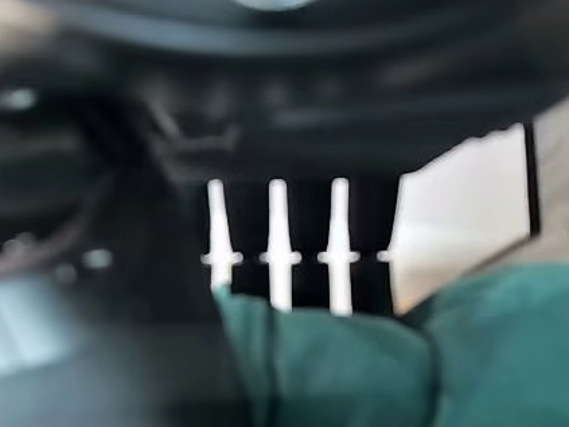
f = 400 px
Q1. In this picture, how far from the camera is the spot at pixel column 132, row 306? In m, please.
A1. 0.063

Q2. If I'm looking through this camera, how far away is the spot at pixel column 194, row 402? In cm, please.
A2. 6.7

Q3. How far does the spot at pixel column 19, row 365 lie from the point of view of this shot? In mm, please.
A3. 60

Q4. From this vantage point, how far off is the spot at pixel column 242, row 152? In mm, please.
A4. 78

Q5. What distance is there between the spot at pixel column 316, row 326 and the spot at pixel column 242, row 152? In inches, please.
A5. 1.6

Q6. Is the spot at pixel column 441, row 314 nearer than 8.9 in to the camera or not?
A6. yes

